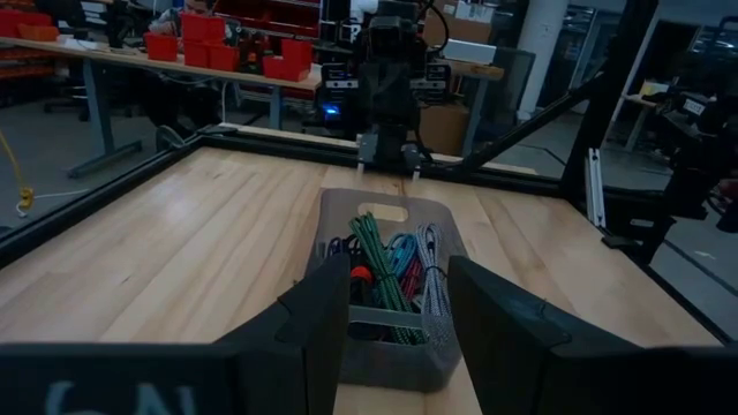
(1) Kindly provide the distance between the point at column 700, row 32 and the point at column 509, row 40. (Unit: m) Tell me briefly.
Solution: Around 2.087m.
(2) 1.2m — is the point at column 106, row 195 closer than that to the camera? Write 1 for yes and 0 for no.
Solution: 1
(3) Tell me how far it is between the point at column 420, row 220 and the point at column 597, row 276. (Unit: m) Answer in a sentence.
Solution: My estimate is 0.261m.
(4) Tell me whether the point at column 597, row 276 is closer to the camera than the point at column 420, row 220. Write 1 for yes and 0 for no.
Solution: 0
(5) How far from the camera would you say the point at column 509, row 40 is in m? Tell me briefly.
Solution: 4.317m, roughly.
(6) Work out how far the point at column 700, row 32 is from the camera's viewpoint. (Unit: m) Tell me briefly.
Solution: 4.139m from the camera.
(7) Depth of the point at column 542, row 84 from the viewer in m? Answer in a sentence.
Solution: I'd estimate 4.472m.
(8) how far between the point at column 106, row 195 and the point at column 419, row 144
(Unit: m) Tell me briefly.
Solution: About 0.518m, straight-line.
